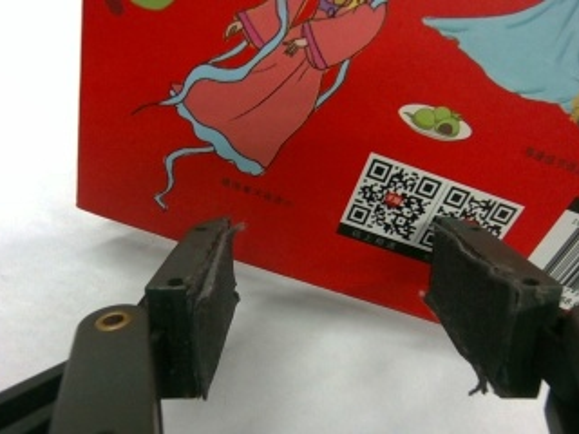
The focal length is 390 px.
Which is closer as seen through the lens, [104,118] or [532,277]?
[532,277]

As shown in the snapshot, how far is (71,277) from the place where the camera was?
0.406ft

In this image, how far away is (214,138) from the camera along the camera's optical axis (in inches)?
3.65

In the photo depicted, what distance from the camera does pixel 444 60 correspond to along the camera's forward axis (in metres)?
0.08

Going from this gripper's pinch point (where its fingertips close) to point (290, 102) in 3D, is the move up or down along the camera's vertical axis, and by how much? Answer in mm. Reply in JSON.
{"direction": "up", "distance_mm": 33}

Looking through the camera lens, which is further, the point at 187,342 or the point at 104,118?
the point at 104,118

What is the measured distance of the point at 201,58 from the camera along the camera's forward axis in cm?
8.4

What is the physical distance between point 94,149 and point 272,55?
0.167ft

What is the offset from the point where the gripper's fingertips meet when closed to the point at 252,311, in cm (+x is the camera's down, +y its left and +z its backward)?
(2.3, 2.5, -1.4)

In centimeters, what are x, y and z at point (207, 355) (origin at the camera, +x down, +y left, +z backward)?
(2.6, 1.5, -7.3)

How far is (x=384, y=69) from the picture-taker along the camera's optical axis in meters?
0.08

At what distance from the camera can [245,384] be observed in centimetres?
11.6

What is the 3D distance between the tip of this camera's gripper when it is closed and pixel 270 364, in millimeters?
42

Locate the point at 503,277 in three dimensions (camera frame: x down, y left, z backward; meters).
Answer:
(0.011, -0.038, -0.069)

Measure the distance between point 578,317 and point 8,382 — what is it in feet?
0.43

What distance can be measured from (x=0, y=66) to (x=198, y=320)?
6.33 inches

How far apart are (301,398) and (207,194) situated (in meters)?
0.07

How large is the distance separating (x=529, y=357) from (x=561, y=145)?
46 millimetres

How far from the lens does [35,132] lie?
149mm

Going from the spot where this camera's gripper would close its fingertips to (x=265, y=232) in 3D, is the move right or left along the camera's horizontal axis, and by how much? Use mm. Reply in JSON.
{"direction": "left", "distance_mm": 20}

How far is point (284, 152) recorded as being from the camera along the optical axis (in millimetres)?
92

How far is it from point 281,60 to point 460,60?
36mm

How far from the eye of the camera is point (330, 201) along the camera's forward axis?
3.79 inches

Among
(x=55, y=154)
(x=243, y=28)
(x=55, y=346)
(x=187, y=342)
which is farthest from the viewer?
(x=55, y=154)

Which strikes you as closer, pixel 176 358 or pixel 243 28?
pixel 176 358

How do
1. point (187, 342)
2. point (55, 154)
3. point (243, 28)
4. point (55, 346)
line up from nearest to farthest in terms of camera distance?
point (187, 342)
point (243, 28)
point (55, 346)
point (55, 154)

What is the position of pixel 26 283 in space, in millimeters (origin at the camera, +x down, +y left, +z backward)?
(20, 79, -120)
